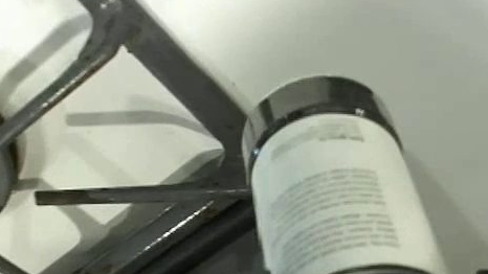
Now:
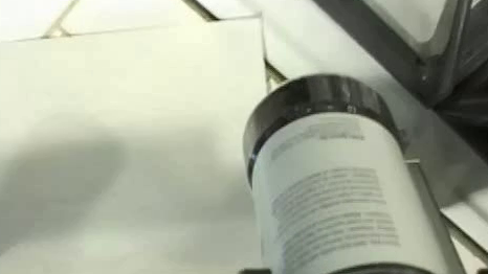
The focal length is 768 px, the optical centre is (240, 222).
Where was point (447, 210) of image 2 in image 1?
out of view
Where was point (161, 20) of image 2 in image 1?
out of view
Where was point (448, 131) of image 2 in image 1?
out of view
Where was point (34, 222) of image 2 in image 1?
out of view
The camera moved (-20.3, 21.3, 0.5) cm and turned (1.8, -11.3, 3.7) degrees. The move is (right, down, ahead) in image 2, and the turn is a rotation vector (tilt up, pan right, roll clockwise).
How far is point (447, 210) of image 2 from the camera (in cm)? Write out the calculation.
Match in image 1: out of view, so can't triangulate
Depth ≈ 54.4 cm
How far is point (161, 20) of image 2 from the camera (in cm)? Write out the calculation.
Match in image 1: out of view, so can't triangulate
Depth ≈ 44.0 cm
